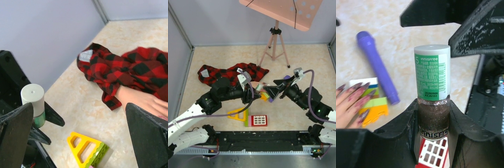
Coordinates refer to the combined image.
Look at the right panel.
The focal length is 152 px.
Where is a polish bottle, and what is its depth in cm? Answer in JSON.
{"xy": [433, 119], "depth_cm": 10.7}
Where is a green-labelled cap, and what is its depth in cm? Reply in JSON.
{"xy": [432, 70], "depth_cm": 9.2}
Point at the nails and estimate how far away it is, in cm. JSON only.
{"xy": [365, 86], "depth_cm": 36.2}
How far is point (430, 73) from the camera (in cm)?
9.3
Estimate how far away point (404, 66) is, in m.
0.46
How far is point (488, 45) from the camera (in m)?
0.12
